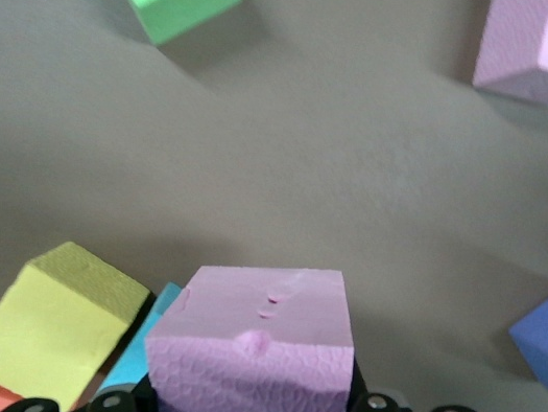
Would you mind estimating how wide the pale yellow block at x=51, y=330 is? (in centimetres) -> 5.8
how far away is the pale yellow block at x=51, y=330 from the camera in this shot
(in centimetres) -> 20.4
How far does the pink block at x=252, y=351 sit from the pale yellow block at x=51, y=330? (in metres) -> 0.142
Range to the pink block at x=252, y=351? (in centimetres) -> 11.4
